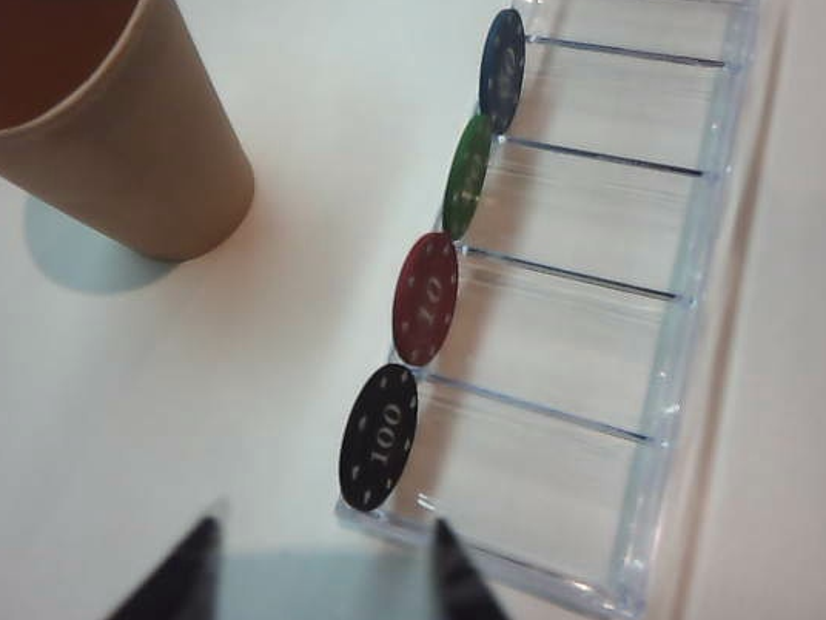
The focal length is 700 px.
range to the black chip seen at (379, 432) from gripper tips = 84 mm.
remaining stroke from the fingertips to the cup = 150 mm.
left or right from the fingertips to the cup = Left.
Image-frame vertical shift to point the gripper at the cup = Up.
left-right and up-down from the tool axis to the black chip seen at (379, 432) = 6 mm right; 44 mm down.
